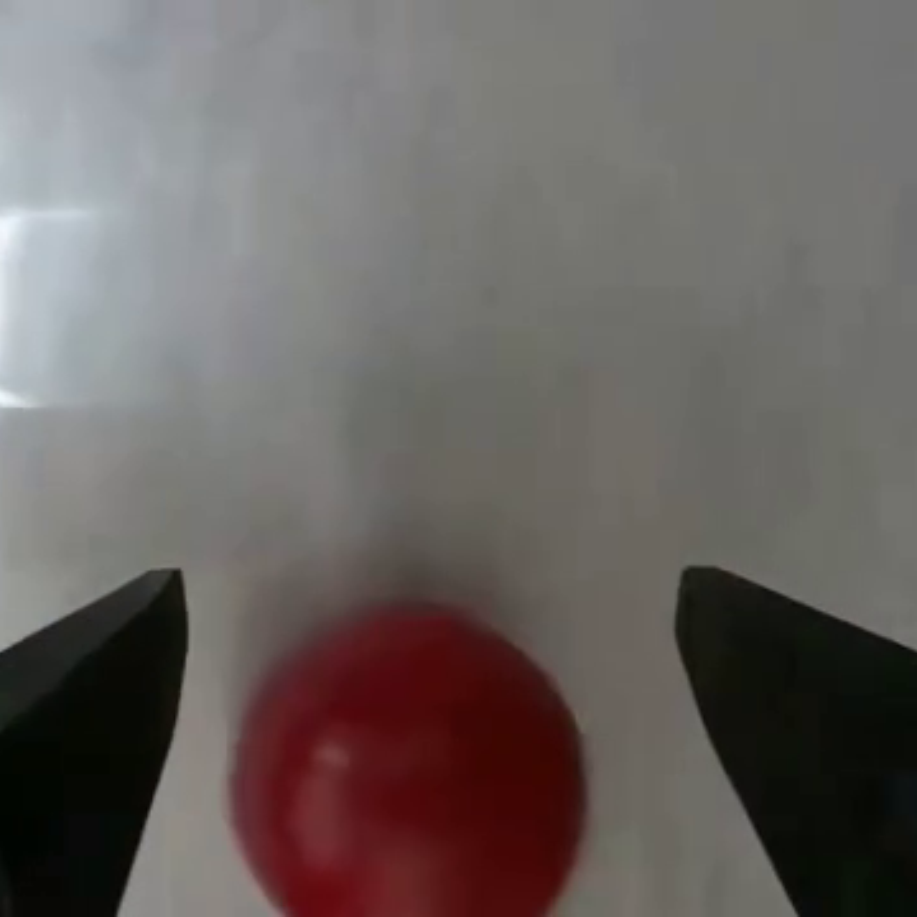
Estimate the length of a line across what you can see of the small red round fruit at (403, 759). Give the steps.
Actual size: about 6.9 cm
Edges: (235, 759), (582, 759)
Size in pixels = 582 - 235 = 347 px
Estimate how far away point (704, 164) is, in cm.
20.4
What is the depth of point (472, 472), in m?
0.202
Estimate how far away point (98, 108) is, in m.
0.176
